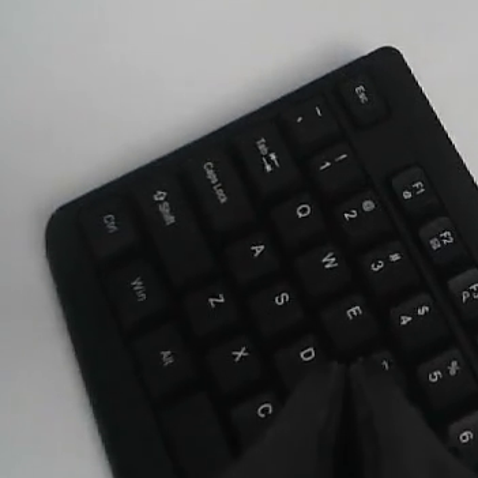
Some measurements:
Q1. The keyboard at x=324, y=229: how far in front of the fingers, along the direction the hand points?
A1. Approximately 0.107 metres.

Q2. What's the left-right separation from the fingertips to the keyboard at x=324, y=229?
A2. It's 0.004 metres to the left.

